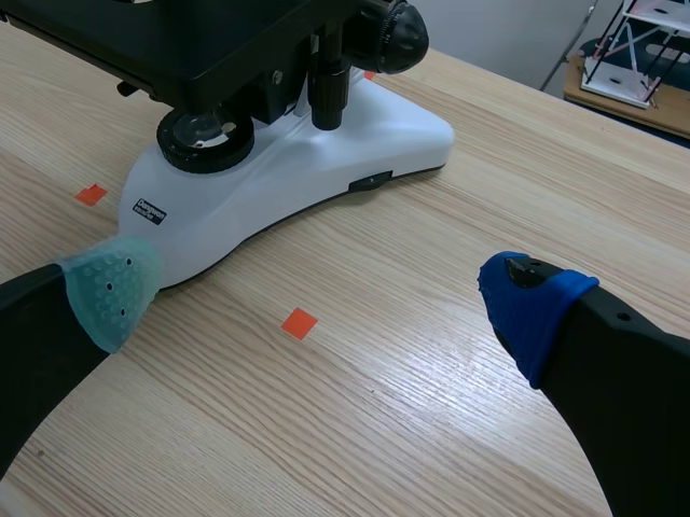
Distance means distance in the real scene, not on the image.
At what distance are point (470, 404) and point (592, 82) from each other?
0.978 m

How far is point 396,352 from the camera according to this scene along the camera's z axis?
0.300m

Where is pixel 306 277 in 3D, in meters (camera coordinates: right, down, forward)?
(-0.035, 0.016, 0.328)

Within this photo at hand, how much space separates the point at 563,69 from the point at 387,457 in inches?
51.13

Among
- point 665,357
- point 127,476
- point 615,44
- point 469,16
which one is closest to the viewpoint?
point 665,357

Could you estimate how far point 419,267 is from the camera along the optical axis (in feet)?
1.121

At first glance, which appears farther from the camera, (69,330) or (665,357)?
(69,330)

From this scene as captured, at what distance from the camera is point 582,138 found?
44.7cm

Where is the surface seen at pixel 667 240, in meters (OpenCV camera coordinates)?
(0.287, -0.014, 0.379)

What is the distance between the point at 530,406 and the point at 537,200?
194mm

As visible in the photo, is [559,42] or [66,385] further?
[559,42]

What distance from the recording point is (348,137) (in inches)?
13.31

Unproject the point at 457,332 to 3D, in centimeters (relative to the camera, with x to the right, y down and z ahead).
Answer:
(7.8, 5.6, 31.3)

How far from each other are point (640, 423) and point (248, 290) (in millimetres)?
278

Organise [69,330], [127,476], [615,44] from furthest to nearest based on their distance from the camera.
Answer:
[615,44] → [127,476] → [69,330]

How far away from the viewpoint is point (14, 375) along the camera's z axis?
0.079 metres

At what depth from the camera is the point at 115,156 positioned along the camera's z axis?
0.379 meters

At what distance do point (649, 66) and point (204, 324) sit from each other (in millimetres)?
1177

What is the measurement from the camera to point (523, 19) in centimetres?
122.0

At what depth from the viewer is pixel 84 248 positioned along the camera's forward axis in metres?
0.324

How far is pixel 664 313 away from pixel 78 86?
1.918 ft

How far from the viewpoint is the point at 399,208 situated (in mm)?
373

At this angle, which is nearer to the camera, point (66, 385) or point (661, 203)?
point (66, 385)
